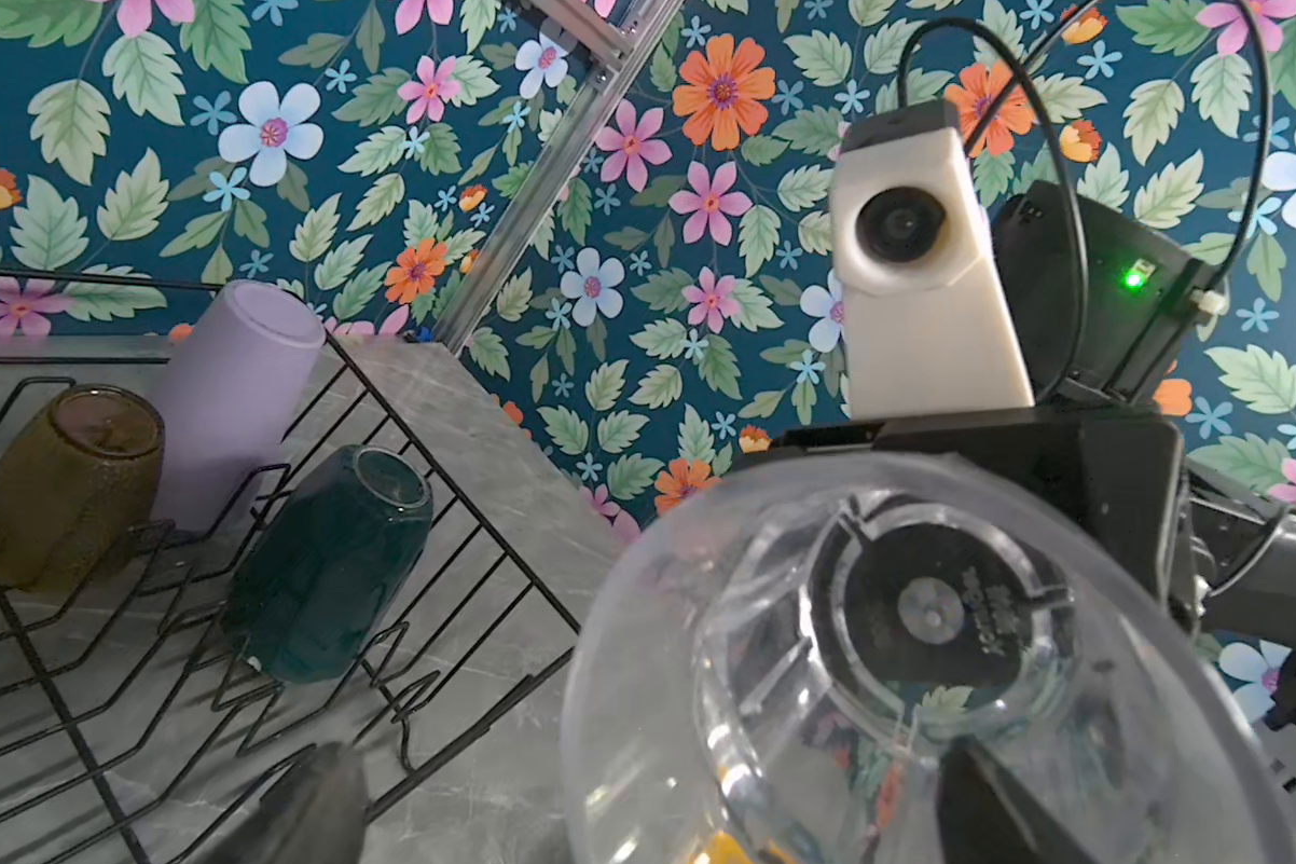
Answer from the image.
Discarding the one that sits higher in the picture, which of the dark teal mug or the lilac tumbler is kept? The dark teal mug.
Picture a shutter sliding up over the image from the bottom. Which gets covered first: the lilac tumbler or the dark teal mug? The dark teal mug.
